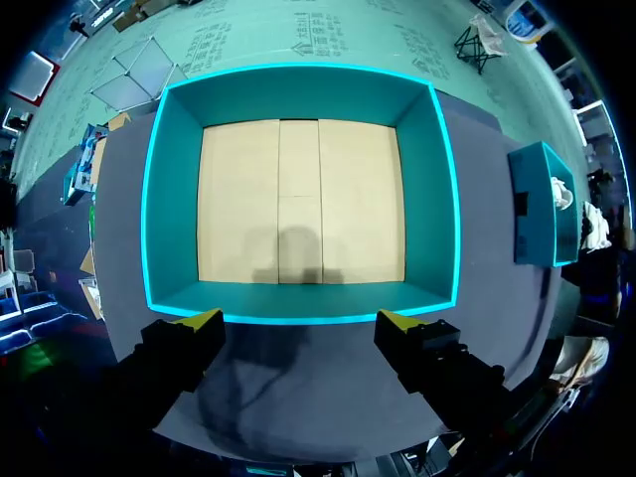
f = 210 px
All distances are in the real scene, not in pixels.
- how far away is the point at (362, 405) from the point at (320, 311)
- Roughly 34.1 centimeters.
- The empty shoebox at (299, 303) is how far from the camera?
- Roughly 23.8 centimeters.
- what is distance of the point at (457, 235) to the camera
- Roughly 20.0 centimeters.
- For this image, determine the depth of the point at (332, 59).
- Roughly 32.7 centimeters.
